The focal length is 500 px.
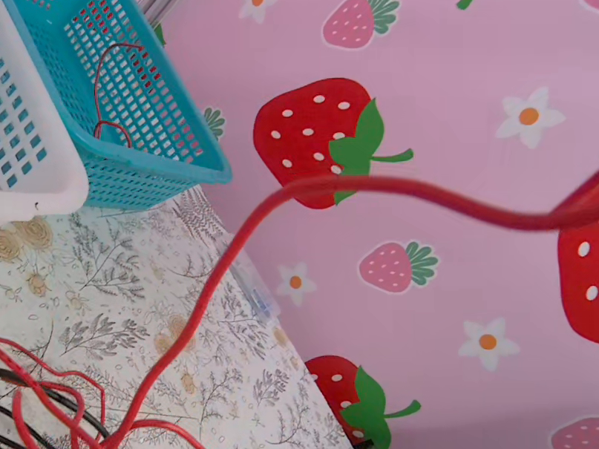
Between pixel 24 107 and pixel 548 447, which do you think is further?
pixel 548 447

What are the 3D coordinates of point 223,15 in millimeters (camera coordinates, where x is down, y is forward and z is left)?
(-305, 813, 129)

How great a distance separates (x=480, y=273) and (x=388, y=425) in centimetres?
23.2

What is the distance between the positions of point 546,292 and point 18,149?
622 millimetres

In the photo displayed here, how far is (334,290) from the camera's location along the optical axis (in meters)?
0.768

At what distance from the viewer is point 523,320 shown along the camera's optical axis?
703mm

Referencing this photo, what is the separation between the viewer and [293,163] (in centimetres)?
78.2

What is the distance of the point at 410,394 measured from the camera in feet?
2.432

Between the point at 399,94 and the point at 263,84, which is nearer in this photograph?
the point at 399,94

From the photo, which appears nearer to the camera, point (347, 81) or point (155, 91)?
point (155, 91)

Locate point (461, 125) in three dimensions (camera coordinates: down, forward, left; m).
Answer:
(-0.110, 0.717, -0.186)

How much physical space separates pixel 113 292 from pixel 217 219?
12.53 inches

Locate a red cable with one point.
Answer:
[96, 84]

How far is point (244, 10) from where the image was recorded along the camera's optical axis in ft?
2.632

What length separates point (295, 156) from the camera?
0.781m

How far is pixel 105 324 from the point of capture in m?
0.398

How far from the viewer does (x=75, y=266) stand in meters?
0.404

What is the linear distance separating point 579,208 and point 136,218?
50.3 centimetres
